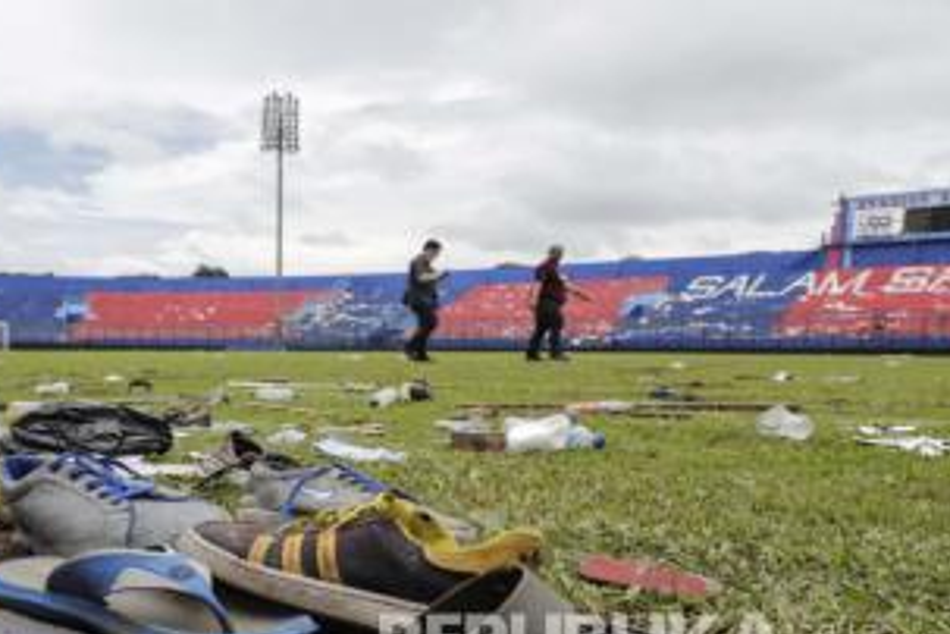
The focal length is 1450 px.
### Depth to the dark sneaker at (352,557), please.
roughly 0.865 meters

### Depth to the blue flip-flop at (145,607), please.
roughly 0.893 meters

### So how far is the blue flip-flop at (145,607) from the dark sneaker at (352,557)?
roughly 0.133 meters

